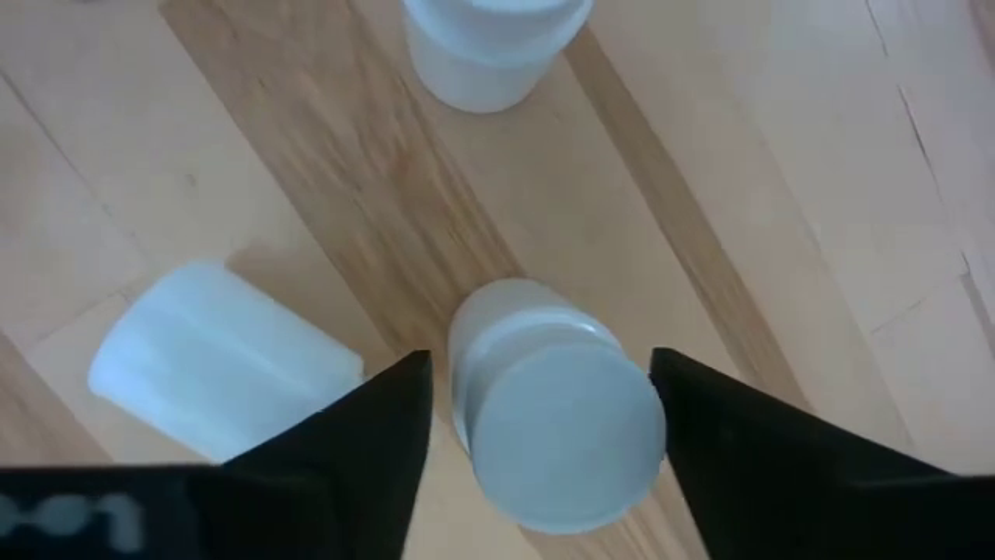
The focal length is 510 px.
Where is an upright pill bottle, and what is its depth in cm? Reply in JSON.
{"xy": [558, 408], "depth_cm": 8.7}
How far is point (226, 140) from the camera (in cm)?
14.0
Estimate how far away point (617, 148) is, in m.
0.153
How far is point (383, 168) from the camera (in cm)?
14.6
